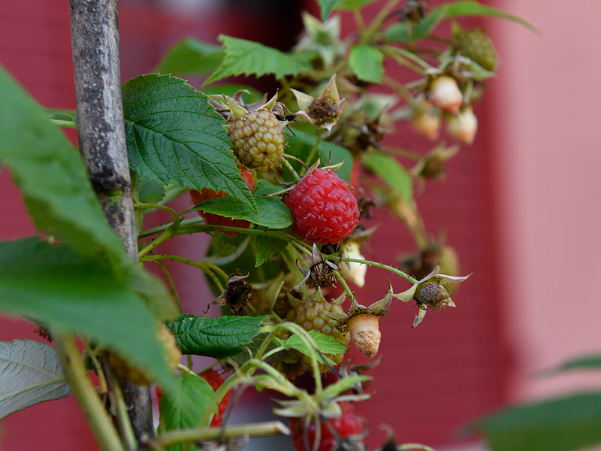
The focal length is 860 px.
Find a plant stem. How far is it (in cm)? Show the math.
Position in the image: (376, 265)
Edge pixels: (324, 255), (416, 279)
Apparent size = √((416 - 324)² + (279 - 255)²) = 95 px
Physical size ≈ 2.6 cm
Depth = focal length × physical size / apparent size = 860 × 2.6 / 95 = 23.5 cm
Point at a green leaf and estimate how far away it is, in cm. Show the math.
Position in the image: (179, 137)
Edge pixels: (126, 83), (255, 212)
Apparent size = √((255 - 126)² + (212 - 83)²) = 182 px
Physical size ≈ 4.7 cm
Depth = focal length × physical size / apparent size = 860 × 4.7 / 182 = 22.2 cm
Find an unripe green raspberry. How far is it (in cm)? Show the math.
Position in the image: (137, 373)
Edge pixels: (116, 374), (176, 345)
Apparent size = √((176 - 116)² + (374 - 345)²) = 67 px
Physical size ≈ 1.4 cm
Depth = focal length × physical size / apparent size = 860 × 1.4 / 67 = 18.0 cm
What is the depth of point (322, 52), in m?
0.329
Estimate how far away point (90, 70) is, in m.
0.199
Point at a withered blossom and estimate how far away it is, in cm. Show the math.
Position in the image: (430, 293)
Edge pixels: (403, 301), (469, 274)
Apparent size = √((469 - 403)² + (301 - 274)²) = 71 px
Physical size ≈ 2.0 cm
Depth = focal length × physical size / apparent size = 860 × 2.0 / 71 = 24.2 cm
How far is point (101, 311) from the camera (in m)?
0.163
